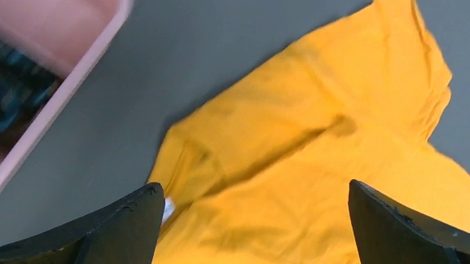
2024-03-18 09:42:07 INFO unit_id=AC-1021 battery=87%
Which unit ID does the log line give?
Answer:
The unit ID in the log line is AC-1021.
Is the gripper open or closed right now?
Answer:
The gripper is open.
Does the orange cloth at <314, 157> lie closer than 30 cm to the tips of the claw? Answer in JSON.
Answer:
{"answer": true}
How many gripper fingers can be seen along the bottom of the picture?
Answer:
Two
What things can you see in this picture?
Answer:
An orange cloth, part of a pinkish container with something dark inside, a small whitish item, a grey surface and two dark gripper fingers
